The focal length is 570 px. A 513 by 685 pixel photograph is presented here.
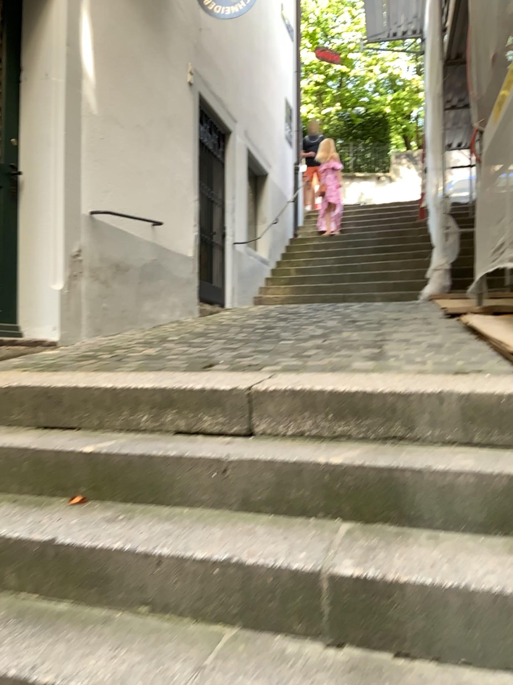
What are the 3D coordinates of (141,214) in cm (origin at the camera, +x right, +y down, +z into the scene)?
(-95, -104, 469)

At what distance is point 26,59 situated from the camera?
3658 millimetres

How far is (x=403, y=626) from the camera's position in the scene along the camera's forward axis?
1.21 m

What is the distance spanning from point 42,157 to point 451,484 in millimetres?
3262

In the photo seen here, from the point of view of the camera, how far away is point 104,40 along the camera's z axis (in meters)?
4.18

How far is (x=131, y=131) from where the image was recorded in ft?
14.9

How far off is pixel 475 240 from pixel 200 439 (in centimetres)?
300

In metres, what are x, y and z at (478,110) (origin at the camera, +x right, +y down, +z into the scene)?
(1.53, -1.60, 3.96)

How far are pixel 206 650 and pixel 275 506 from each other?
46cm

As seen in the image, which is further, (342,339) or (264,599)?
(342,339)

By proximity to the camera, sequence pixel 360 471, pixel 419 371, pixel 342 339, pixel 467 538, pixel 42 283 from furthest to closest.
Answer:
pixel 42 283, pixel 342 339, pixel 419 371, pixel 360 471, pixel 467 538

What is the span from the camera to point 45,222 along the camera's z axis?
3633 millimetres

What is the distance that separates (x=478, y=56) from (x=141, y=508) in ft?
12.2

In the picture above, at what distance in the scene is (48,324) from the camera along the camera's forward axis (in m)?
3.62

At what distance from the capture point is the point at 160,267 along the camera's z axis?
4977 millimetres

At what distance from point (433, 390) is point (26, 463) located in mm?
1319

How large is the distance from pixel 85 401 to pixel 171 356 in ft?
2.70

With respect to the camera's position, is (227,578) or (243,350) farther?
(243,350)

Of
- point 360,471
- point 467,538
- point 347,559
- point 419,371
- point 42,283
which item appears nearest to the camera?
point 347,559

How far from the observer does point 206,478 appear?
5.45ft

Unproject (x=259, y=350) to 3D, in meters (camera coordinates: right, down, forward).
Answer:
(0.01, 0.05, 2.84)

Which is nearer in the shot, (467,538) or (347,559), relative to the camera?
(347,559)

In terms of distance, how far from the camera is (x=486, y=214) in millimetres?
3854
